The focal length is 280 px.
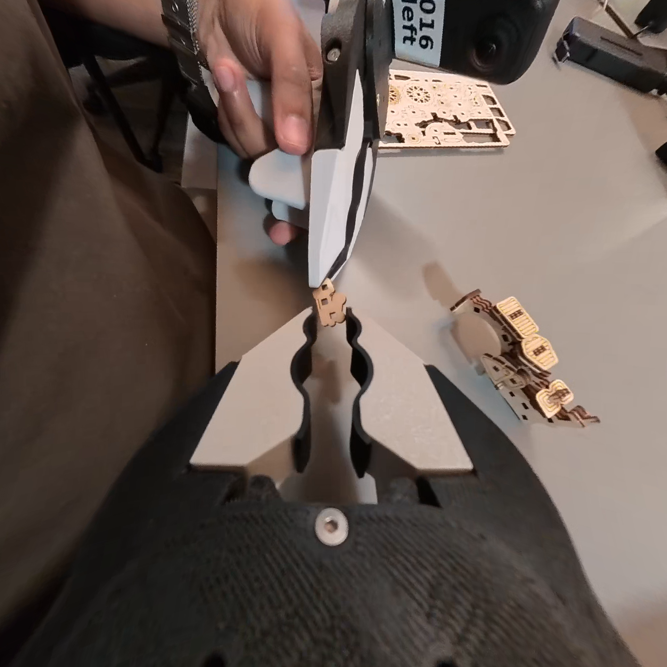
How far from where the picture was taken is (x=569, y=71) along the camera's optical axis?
351 millimetres

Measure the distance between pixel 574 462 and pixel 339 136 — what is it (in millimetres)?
224

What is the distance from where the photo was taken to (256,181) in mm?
154

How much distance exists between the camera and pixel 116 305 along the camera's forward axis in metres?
0.131

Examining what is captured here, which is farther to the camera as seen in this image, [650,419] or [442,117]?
[442,117]

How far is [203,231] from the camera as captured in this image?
19.8 centimetres

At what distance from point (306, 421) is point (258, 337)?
0.333ft

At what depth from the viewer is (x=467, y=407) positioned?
0.079m

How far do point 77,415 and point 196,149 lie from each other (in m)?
0.205

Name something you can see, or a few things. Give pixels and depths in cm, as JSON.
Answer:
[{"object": "grey table", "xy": [505, 216], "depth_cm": 23.8}, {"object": "partly built wooden model", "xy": [512, 361], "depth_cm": 15.6}]

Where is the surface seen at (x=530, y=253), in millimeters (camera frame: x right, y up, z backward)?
(160, 65, -227)

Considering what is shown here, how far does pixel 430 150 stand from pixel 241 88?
175 mm

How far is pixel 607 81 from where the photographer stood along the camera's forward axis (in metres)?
0.358

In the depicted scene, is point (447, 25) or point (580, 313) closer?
point (447, 25)

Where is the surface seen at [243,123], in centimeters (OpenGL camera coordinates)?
(-5.2, 12.1, -16.1)

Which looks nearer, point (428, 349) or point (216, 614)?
point (216, 614)

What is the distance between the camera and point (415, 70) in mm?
298

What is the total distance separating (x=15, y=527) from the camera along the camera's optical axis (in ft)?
0.331
